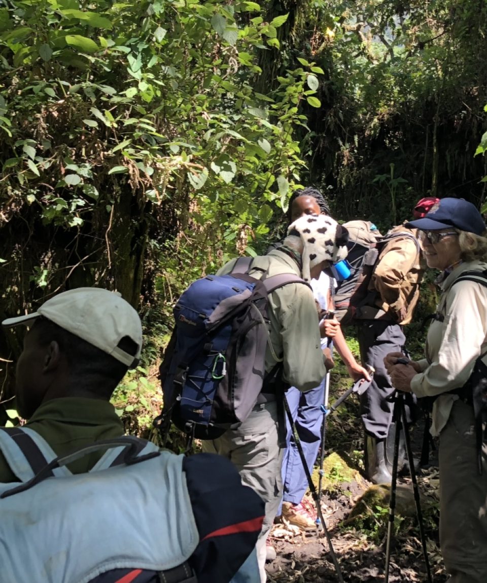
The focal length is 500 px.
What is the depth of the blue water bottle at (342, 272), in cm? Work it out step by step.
Edges: (341, 260), (341, 281)
Real size: about 14.2 cm
Size in the image = 281 - 260 = 21 px
Depth = focal length * real size / size in the image = 500 * 14.2 / 21 = 338.1 cm
